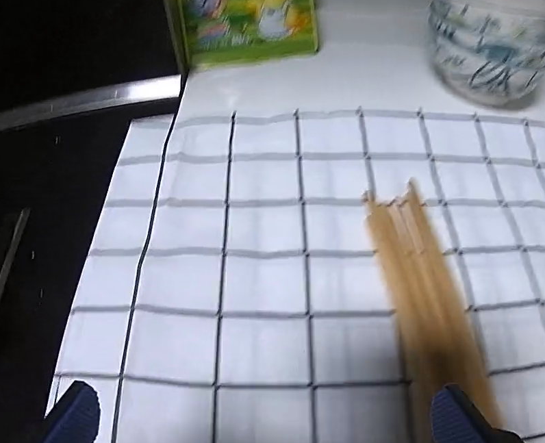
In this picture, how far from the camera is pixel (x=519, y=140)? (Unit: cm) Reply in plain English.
Pixel (x=519, y=140) has a depth from the camera of 28.8 cm.
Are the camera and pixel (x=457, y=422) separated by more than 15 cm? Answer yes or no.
No.
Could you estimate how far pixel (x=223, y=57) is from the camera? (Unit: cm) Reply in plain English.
The photo places pixel (x=223, y=57) at a depth of 38.0 cm.
